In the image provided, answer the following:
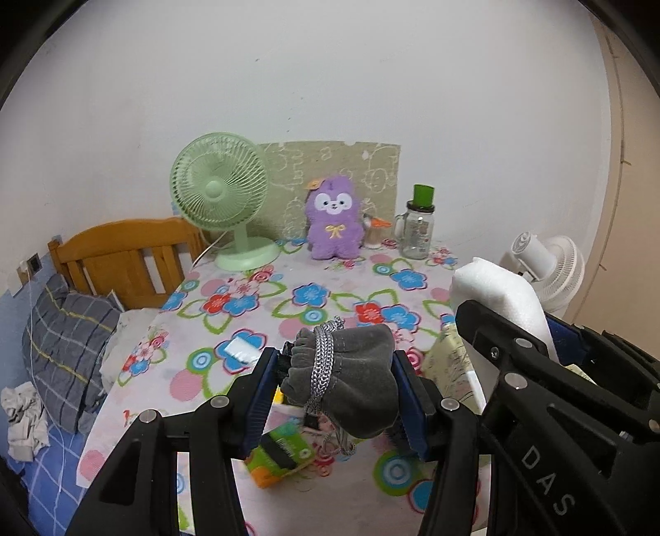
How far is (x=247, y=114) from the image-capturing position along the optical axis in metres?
0.539

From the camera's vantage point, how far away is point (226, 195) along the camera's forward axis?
448 mm

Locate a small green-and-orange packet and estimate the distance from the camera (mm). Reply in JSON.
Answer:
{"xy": [281, 454], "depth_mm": 218}

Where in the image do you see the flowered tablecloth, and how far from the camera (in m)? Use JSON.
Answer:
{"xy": [330, 297], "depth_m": 0.496}

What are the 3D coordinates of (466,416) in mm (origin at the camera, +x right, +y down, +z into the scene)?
(42, 41, 65)

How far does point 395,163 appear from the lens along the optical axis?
63.7cm

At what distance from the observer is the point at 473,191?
0.674 m

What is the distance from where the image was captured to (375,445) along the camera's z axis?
0.249 meters

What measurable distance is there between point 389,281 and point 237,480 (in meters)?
0.465

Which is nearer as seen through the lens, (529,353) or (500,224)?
(529,353)

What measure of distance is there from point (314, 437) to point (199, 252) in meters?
0.662

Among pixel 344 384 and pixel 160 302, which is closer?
pixel 344 384

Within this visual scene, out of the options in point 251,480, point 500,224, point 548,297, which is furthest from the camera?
point 500,224

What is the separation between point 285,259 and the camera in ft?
2.078

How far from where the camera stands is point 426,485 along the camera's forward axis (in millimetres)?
198

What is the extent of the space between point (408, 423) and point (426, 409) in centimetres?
1.4

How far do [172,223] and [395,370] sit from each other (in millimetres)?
791

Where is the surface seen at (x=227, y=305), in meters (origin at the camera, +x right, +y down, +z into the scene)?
(-0.208, 0.034, 0.471)

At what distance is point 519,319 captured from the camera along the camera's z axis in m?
0.088
